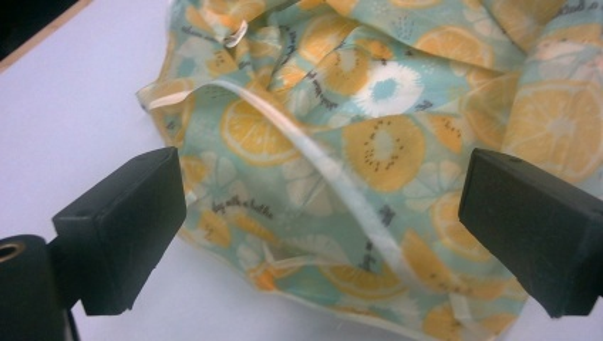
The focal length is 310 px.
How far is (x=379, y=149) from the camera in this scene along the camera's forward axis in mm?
163

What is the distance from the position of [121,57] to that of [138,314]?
8.86 inches

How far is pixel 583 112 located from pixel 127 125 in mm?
287

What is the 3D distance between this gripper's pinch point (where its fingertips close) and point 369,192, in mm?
21

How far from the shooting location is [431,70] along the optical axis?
20.7 centimetres

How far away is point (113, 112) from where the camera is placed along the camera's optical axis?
0.257 m

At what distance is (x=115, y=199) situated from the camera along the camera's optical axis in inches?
2.58

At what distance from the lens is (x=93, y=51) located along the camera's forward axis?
0.295 m

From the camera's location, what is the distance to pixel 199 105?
160mm

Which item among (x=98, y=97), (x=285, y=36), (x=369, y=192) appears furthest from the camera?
(x=98, y=97)

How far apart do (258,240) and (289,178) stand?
0.052 m

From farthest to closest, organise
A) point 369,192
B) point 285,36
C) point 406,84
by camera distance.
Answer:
1. point 285,36
2. point 406,84
3. point 369,192

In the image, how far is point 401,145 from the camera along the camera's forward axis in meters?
0.165

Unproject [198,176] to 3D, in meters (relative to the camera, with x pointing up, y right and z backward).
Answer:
(-0.003, -0.055, -0.164)

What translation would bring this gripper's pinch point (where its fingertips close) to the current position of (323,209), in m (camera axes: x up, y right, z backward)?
(-0.015, 0.000, -0.023)

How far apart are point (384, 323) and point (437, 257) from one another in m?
0.049

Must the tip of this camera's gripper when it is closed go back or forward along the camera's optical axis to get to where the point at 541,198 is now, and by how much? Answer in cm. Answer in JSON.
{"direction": "back", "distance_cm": 4.4}

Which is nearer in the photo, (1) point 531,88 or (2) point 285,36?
(1) point 531,88

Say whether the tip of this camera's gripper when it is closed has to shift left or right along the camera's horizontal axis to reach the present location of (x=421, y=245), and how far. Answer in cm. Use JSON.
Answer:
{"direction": "right", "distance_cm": 3.4}

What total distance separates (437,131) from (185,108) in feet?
0.444

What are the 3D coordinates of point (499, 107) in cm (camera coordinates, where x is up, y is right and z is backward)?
(3.8, 11.8, -18.3)

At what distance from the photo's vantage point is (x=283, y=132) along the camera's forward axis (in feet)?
0.467

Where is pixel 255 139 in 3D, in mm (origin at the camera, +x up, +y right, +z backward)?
(15, -23, -151)

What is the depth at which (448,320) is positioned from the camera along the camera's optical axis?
0.491 feet

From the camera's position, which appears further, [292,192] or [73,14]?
[73,14]

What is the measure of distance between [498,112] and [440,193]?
69mm

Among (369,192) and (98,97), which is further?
(98,97)
